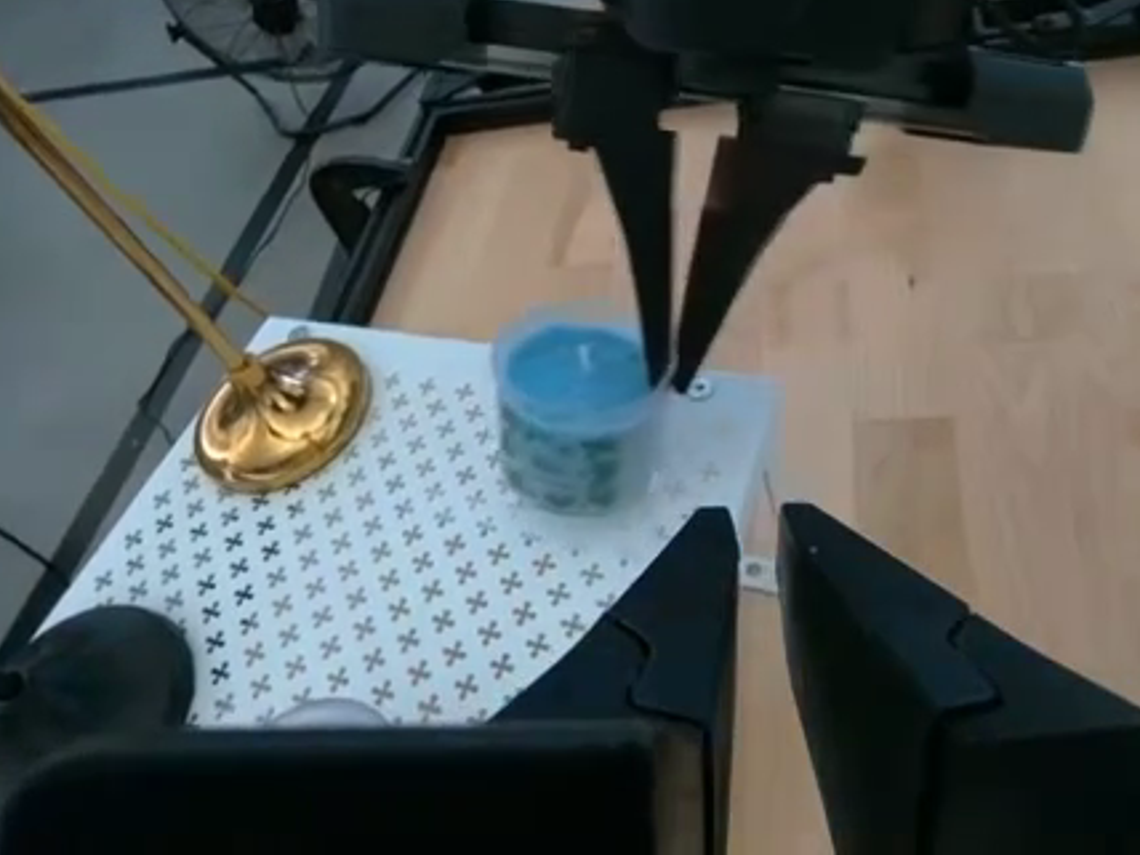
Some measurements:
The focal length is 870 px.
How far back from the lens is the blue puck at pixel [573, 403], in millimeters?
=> 241 mm
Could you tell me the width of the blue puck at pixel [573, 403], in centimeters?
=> 4.3 cm
